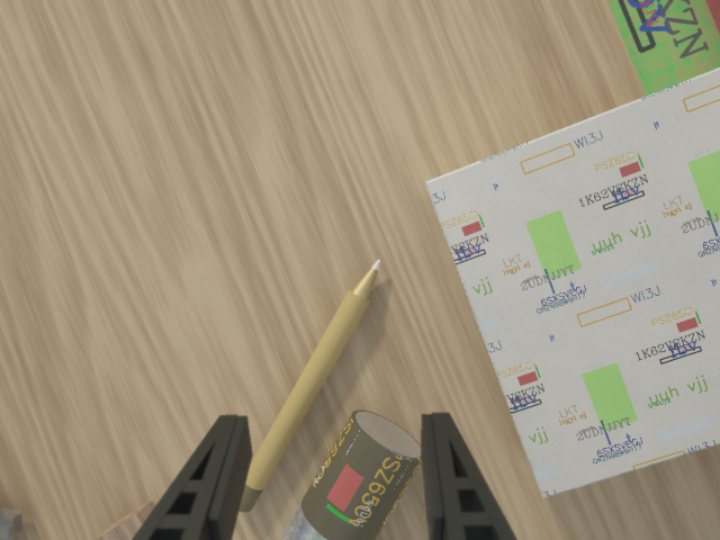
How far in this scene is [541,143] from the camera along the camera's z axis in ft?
0.635

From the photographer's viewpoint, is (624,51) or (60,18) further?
(60,18)

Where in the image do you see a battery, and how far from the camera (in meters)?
(357,482), 0.224 meters

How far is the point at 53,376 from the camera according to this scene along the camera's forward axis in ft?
0.898

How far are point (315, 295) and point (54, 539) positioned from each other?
16.5cm

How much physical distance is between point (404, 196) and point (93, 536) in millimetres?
205

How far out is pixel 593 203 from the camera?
0.632 ft

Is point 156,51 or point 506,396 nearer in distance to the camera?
point 506,396

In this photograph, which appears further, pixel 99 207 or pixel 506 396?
pixel 99 207

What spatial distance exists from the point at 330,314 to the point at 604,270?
0.365 feet

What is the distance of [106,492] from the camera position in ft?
0.898

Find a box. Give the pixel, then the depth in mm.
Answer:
(666,264), 191 mm

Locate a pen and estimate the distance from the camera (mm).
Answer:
(307, 387), 248 mm

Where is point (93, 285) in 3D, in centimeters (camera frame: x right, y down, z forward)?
(-11.6, 0.7, 26.9)

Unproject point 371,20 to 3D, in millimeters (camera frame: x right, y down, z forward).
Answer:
(5, -100, 246)

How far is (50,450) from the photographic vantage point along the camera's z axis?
27.6 centimetres

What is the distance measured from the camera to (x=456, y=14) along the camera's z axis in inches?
9.49

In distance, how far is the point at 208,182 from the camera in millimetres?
259

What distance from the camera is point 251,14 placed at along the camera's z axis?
0.827 ft

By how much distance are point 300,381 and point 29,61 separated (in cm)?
18.1
